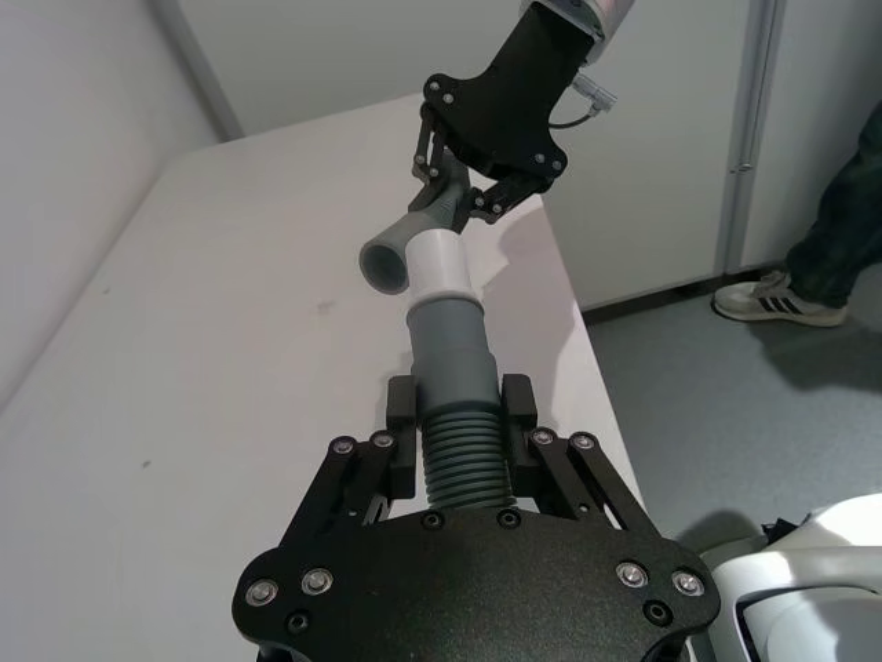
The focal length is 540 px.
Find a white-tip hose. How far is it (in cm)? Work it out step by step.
Pixel: (436, 251)
Opposite edges: (408, 270), (466, 264)
Apparent size = √((466 - 408)² + (270 - 264)²) = 58 px
Physical size ≈ 2.0 cm
Depth = focal length · physical size / apparent size = 540 · 2.0 / 58 = 18.6 cm
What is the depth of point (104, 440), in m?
0.395
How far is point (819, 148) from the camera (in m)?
1.107
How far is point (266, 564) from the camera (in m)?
0.110
